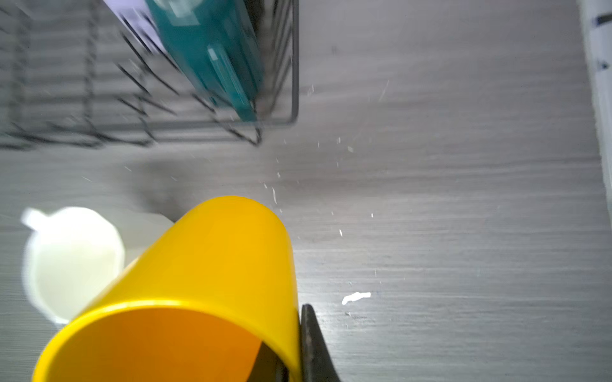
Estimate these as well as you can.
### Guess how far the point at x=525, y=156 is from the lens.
Maybe 24.8 centimeters.

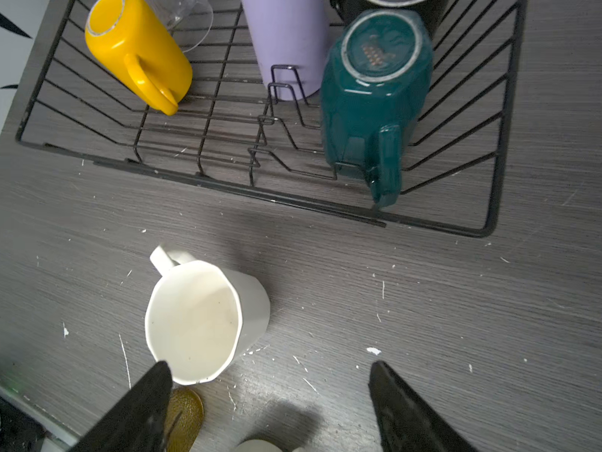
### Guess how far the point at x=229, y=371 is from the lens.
Maybe 27.8 centimeters.

